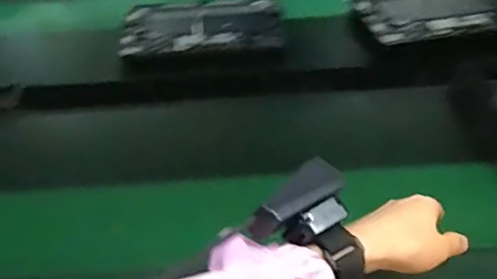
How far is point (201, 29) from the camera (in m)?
0.847
